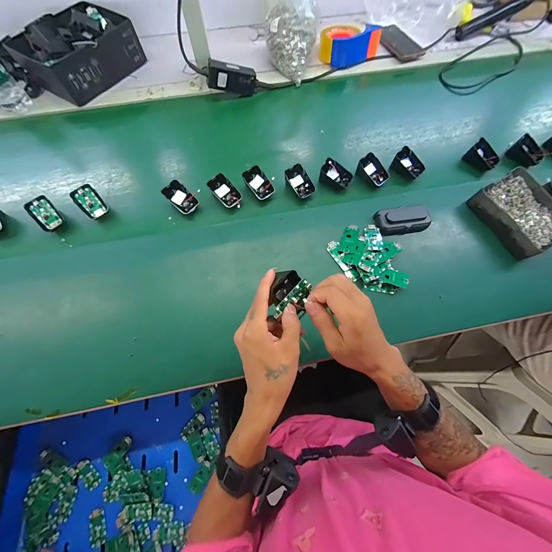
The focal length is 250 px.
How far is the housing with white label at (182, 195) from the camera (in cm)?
51.3
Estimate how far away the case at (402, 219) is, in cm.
50.4
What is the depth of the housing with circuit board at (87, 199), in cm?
51.3
